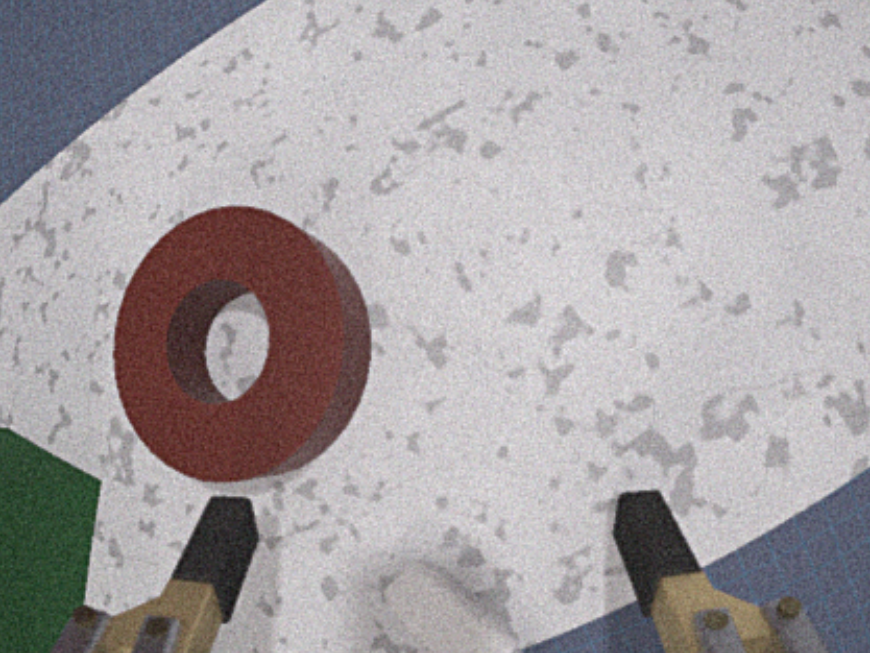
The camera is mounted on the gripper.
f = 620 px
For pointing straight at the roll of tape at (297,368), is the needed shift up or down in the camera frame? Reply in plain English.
Looks like up.
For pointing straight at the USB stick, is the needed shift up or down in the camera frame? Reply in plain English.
Looks like down.
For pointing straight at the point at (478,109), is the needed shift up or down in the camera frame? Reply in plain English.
Looks like up.
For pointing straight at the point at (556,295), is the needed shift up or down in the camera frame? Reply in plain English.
Looks like up.
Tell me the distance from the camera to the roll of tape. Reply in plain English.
Looks like 14.4 cm.
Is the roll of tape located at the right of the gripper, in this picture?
no
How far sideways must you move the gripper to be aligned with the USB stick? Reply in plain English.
That's 0.7 cm to the right.
